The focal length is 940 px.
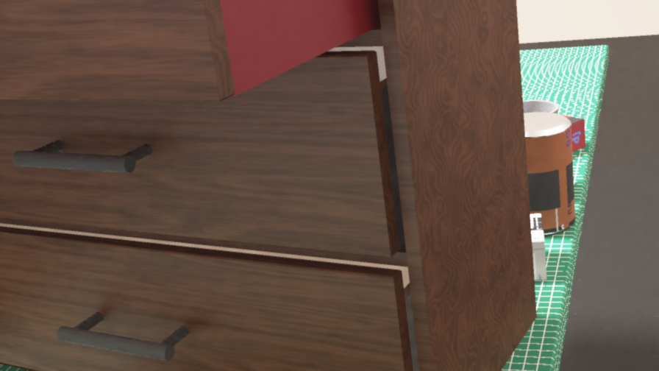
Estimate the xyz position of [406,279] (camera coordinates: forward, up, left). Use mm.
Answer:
(828, -82, -67)

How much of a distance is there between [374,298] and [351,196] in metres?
0.068

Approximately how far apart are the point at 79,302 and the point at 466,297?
0.300m

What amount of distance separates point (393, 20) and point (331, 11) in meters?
0.046

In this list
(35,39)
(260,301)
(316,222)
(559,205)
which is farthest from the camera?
(559,205)

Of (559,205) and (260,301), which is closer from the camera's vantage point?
(260,301)

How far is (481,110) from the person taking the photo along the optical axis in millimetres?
650

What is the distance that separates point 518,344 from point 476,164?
180mm

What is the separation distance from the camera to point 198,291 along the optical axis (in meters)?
0.663

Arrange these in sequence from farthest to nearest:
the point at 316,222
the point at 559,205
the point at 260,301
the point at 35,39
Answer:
1. the point at 559,205
2. the point at 260,301
3. the point at 316,222
4. the point at 35,39

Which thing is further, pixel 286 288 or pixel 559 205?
pixel 559 205

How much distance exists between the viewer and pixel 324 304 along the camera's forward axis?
24.03 inches

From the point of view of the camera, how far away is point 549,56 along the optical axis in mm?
1666

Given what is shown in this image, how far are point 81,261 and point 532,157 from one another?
0.438 meters

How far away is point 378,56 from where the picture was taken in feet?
2.505

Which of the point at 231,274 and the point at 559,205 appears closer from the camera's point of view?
the point at 231,274

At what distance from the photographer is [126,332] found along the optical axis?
716 millimetres

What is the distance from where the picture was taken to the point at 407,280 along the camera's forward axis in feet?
2.716

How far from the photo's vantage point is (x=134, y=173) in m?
0.652

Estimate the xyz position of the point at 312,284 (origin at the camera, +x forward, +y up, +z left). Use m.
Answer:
(0.610, -0.064, 0.011)

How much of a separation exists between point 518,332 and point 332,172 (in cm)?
26.0

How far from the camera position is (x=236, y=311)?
2.137ft

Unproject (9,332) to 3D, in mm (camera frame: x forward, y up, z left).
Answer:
(789, -123, 267)
